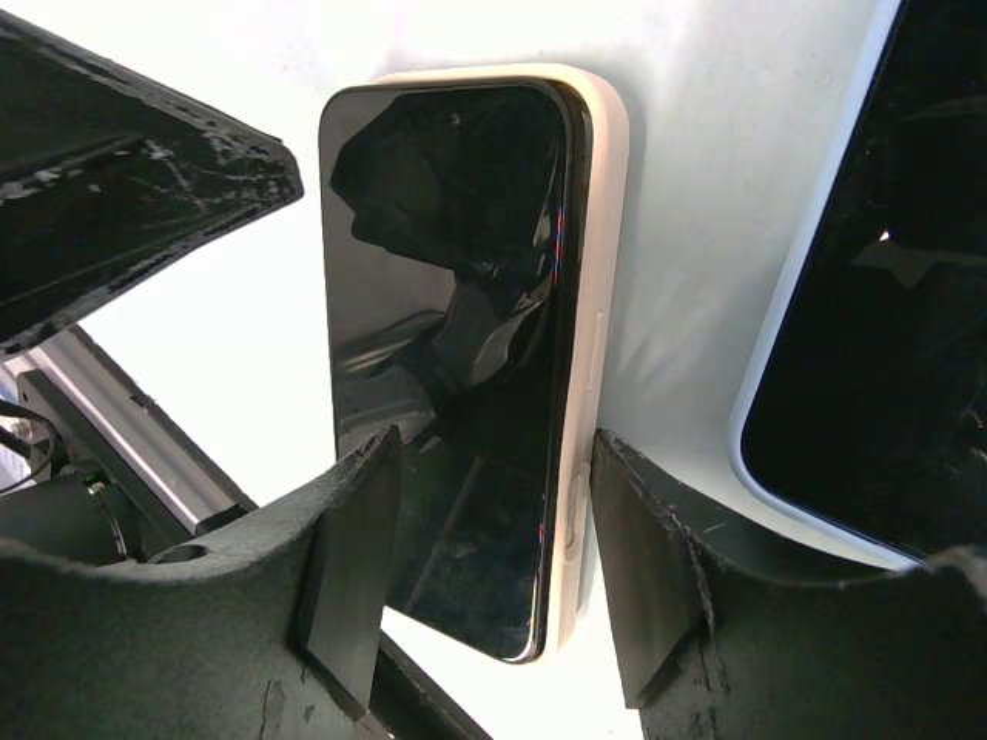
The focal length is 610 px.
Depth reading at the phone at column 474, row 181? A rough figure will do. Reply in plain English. I'd estimate 130 mm.
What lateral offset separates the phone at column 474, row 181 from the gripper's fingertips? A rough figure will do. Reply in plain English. Should be 4 mm left.
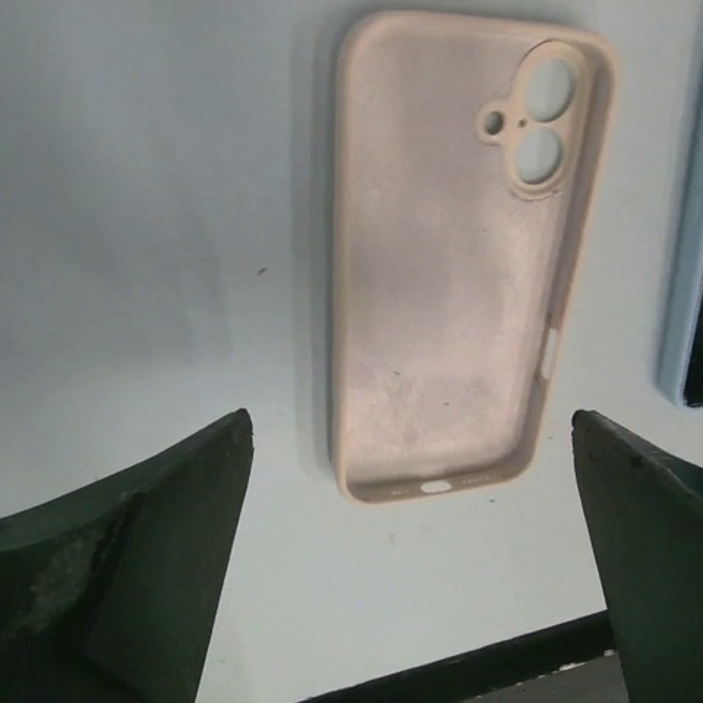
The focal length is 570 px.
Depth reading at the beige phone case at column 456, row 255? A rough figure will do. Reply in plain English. I'd estimate 176 mm.
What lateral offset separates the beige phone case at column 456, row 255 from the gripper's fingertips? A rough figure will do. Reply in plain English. Should be 14 mm right.
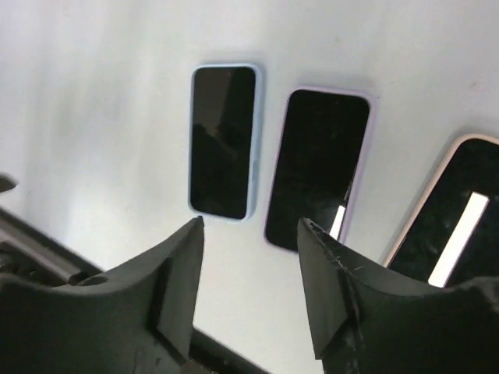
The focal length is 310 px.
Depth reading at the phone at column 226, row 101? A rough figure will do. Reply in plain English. I'd estimate 289 mm.
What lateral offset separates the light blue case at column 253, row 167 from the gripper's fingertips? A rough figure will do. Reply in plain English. Should be 2 mm right.
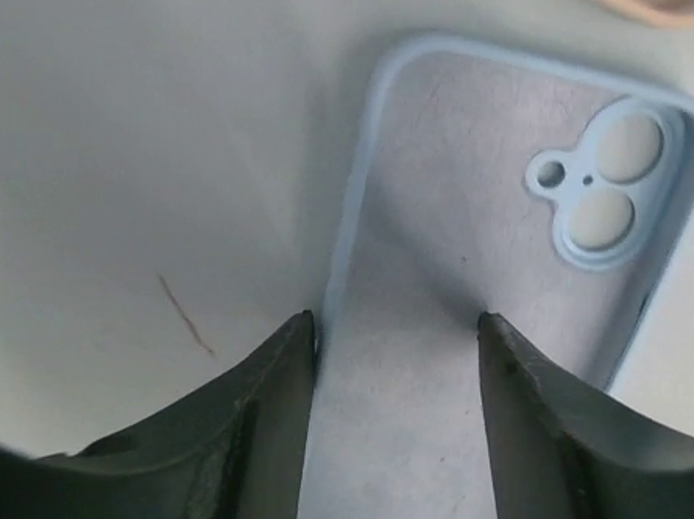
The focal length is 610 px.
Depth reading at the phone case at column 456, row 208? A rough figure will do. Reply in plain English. I'd estimate 139 mm.
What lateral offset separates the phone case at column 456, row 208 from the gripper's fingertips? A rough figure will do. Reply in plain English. Should be 13 mm right.
